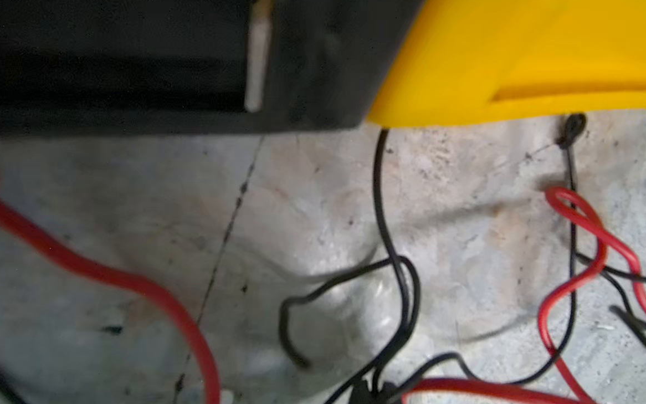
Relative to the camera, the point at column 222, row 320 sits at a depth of 9.0 centimetres.
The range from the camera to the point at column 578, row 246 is 12.0 centimetres.
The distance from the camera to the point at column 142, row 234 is 8.0 centimetres.
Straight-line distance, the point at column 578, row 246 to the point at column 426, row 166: 7.1 centimetres.
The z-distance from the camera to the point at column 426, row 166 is 9.4 centimetres.
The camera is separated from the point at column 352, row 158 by 8.8 centimetres.
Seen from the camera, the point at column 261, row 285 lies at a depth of 9.0 centimetres.
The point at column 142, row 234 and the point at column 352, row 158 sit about 4.6 centimetres from each other.
